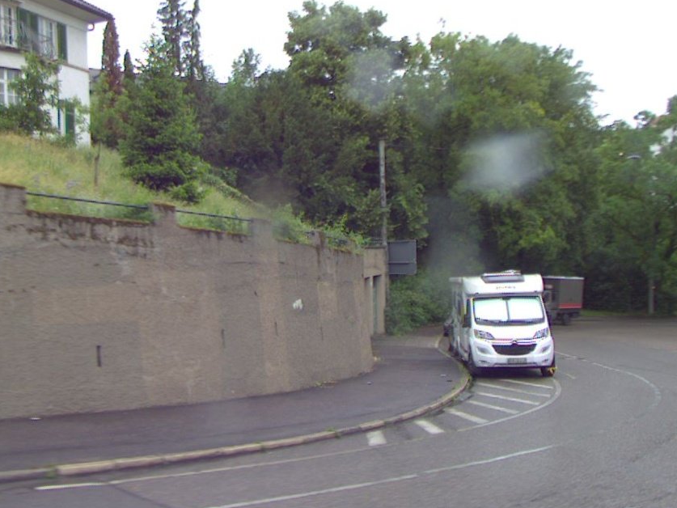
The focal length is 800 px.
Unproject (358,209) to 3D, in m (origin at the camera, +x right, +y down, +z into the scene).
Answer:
(0.90, -2.12, 41.16)

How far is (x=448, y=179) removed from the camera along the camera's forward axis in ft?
167

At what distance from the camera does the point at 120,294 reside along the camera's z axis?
1245cm

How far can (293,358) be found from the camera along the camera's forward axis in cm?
1665

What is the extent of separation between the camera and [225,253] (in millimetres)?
14810

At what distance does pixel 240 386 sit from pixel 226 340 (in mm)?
903

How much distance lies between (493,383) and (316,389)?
4580 mm

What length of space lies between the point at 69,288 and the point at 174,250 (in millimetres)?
2359

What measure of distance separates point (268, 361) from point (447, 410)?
3.83 meters

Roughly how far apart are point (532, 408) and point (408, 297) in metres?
30.4

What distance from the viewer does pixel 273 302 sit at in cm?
1626

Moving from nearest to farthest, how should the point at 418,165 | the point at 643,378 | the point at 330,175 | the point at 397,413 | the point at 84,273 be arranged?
the point at 84,273
the point at 397,413
the point at 643,378
the point at 330,175
the point at 418,165

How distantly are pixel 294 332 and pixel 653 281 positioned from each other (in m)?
57.0

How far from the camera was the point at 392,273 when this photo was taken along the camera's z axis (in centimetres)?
4564

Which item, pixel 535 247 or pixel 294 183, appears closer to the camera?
pixel 294 183

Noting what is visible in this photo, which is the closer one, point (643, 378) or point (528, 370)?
point (643, 378)

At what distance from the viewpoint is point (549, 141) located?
56.1 m

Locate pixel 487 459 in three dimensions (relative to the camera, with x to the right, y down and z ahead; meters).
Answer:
(1.58, 2.15, 8.90)

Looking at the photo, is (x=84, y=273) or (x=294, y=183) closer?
(x=84, y=273)

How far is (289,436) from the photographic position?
417 inches

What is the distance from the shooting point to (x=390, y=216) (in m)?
47.1

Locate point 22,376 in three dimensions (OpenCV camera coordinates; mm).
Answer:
(-4541, 1682, 10863)

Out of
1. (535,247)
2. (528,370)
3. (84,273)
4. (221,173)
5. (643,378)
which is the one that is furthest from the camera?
(535,247)
